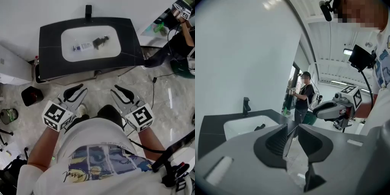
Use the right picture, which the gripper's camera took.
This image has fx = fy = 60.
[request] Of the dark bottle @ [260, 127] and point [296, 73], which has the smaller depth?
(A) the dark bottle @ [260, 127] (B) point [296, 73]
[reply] (A)
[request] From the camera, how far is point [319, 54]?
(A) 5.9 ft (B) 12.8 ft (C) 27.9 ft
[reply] (A)
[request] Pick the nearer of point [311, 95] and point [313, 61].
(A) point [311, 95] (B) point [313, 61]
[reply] (A)
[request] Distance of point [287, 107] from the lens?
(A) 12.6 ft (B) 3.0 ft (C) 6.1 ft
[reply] (C)
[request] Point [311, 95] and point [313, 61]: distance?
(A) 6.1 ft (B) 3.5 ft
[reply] (A)
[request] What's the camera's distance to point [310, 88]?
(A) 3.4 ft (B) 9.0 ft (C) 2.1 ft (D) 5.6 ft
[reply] (A)
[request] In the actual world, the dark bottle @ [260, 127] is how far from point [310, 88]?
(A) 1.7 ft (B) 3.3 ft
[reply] (B)
